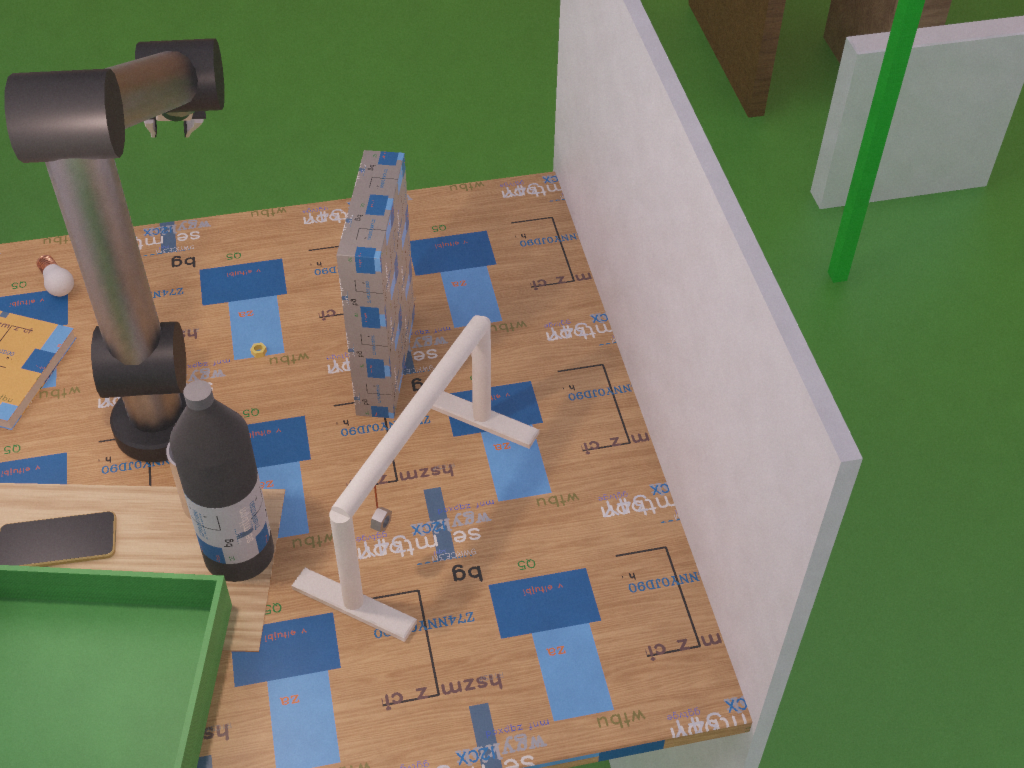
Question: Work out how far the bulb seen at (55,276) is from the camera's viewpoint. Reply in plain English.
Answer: It's roughly 6.4 feet from the lens.

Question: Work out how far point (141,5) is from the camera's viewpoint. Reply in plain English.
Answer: It's roughly 13.6 feet from the lens.

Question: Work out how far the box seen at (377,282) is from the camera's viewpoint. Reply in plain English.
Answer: It's roughly 5.3 feet from the lens.

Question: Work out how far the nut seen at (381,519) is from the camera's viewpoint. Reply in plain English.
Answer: It's roughly 5.2 feet from the lens.

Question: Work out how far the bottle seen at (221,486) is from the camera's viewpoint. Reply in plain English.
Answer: It's roughly 4.9 feet from the lens.

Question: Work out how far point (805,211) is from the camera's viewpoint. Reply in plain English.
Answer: It's roughly 11.6 feet from the lens.

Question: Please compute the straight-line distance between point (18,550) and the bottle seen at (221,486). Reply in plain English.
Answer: My estimate is 1.1 feet.

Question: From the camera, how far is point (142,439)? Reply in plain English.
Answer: Looks like 5.8 feet.

